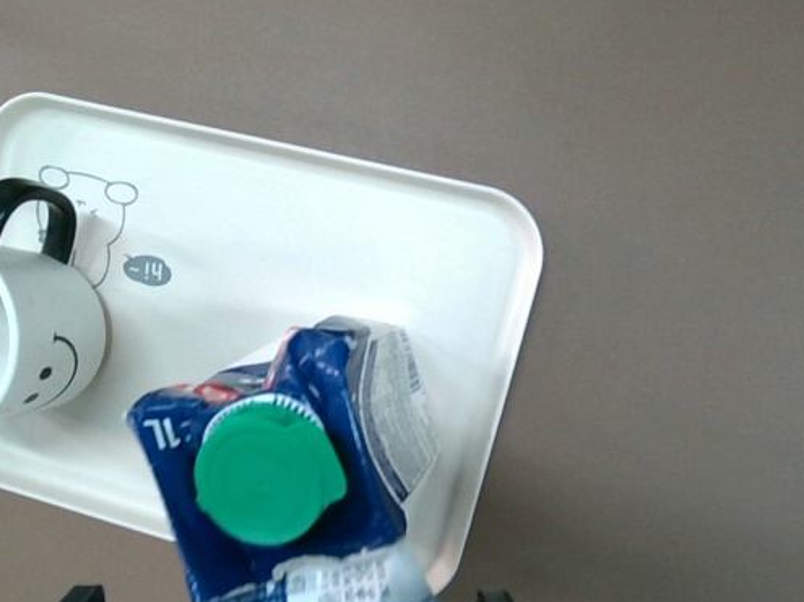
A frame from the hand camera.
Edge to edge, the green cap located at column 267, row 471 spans 3 centimetres.
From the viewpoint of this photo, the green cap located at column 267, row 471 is 14 centimetres away.
